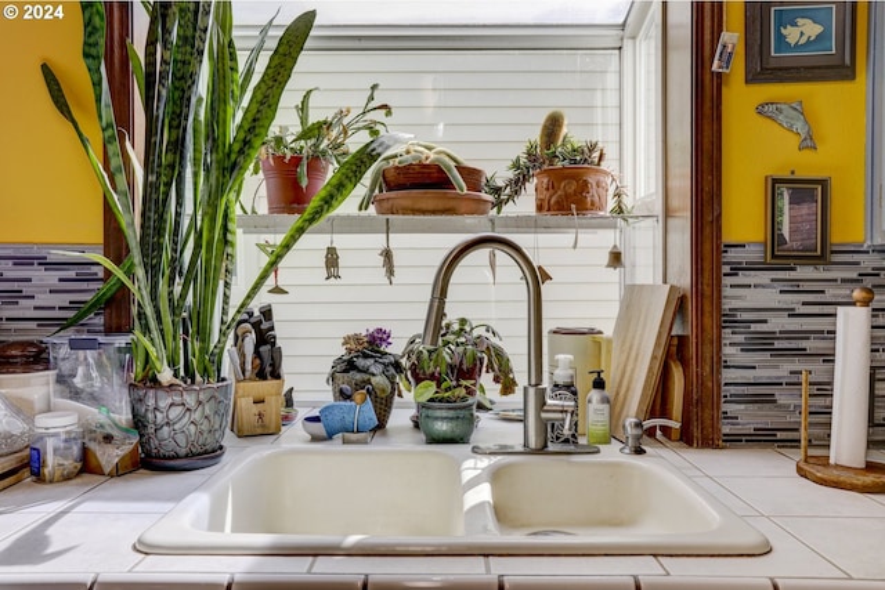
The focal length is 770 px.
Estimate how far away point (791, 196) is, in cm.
151.9
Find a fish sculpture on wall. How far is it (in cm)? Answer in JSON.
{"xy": [790, 120], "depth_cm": 152.7}
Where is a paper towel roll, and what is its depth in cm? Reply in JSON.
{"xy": [851, 387], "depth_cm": 131.9}
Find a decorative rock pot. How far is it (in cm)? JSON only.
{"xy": [181, 423], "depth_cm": 137.9}
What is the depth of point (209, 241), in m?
1.44
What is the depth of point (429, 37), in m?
1.95
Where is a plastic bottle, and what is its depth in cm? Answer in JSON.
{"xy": [564, 394], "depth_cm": 151.8}
